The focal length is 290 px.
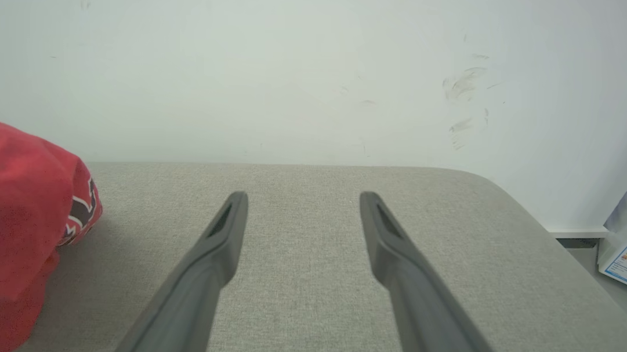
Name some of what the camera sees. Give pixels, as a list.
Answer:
- garment [1, 221]

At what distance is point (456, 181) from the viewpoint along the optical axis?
1.503ft

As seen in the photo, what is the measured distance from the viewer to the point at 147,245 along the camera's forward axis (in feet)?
0.97

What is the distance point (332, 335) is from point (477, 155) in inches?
22.98

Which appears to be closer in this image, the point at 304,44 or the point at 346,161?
the point at 304,44

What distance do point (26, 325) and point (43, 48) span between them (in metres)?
0.59

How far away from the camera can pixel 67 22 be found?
1.658 ft

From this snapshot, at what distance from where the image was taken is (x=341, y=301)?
0.831 feet

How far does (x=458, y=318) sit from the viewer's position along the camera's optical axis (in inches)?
2.45

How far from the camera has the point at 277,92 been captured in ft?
1.91

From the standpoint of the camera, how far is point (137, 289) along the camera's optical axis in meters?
0.25

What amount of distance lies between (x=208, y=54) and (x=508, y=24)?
0.56 metres

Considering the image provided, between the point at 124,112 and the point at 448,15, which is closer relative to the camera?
the point at 448,15

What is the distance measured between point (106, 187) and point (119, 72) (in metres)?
0.29

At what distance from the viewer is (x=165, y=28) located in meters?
0.52

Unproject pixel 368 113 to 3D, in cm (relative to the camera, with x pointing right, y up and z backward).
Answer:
(11.4, 13.1, -60.5)

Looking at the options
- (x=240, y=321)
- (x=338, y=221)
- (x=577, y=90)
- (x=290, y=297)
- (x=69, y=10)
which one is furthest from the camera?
(x=577, y=90)

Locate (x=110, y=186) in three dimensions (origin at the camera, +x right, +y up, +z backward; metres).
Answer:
(-0.295, -0.014, -0.395)
